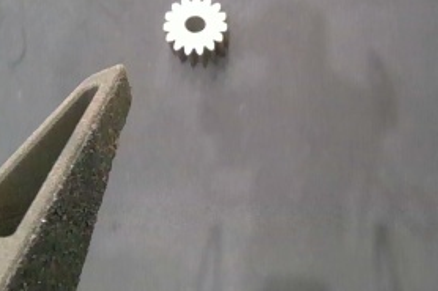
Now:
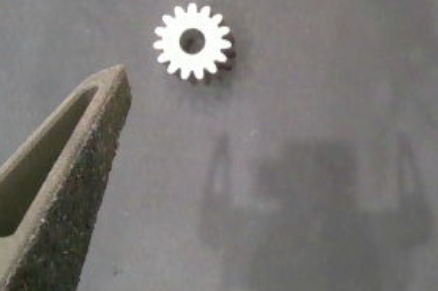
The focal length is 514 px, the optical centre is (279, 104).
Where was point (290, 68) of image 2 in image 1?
[275, 56]
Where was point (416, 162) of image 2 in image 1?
[382, 133]
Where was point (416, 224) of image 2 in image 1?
[384, 185]
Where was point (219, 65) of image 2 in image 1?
[217, 44]
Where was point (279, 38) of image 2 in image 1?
[266, 33]
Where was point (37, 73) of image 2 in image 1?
[59, 56]
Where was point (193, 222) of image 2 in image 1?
[187, 183]
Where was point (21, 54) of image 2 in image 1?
[47, 41]
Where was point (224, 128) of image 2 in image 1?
[218, 103]
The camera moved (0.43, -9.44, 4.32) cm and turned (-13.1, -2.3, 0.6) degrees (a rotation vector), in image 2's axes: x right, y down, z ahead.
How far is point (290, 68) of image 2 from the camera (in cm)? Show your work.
Same point in image 1: (275, 56)
Lens distortion: small
Without the rotation = (275, 56) rotated by (13.1, 2.3, -0.6) degrees = (295, -67)
Parallax in y = -67 - 68 = -135 px
Pixels from centre = -67 - 104 = -171 px
Depth = (focal length * move down - pixels from centre * move ahead) / parallax = (514 * (-9.44) - (-171) * 4.32) / (-135) = (-4852.16 - (-738.72)) / (-135) = -4113.44 / (-135) = 30.5 cm
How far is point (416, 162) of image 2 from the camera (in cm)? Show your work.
Same point in image 1: (382, 133)
Lens distortion: small
Without the rotation = (382, 133) rotated by (13.1, 2.3, -0.6) degrees = (405, 13)
Parallax in y = 13 - 162 = -149 px
Pixels from centre = 13 - 104 = -91 px
Depth = (focal length * move down - pixels from centre * move ahead) / parallax = (514 * (-9.44) - (-91) * 4.32) / (-149) = (-4852.16 - (-393.12)) / (-149) = -4459.04 / (-149) = 29.9 cm
